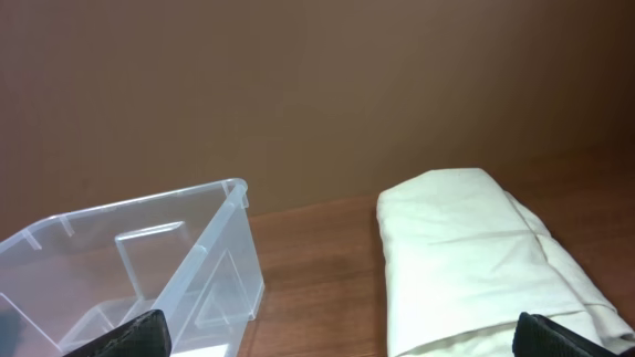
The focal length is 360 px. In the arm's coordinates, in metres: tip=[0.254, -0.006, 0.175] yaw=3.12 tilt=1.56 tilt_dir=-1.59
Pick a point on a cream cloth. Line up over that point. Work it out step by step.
Cream cloth: pixel (480, 266)
Where the gripper would land: below the picture
Gap right in the picture ≈ 0.092 m
Gap up in the picture ≈ 0.205 m
Picture right, in the arm's axes = (cos(yaw), sin(yaw)) = (cos(3.12), sin(3.12)) = (-1.000, 0.022)
Picture up, in the arm's axes = (-sin(yaw), cos(yaw)) = (-0.022, -1.000)
Move = gap right × picture right + gap up × picture up = 0.092 × (-1.000, 0.022) + 0.205 × (-0.022, -1.000) = (-0.097, -0.203) m
Goal = tip + move = (0.254, -0.006) + (-0.097, -0.203) = (0.157, -0.209) m
Length of the move = √((-0.097)² + (-0.203)²) = 0.225 m
Lined up before moving (within 0.02 m)? 0.225 ≥ 0.02, so no
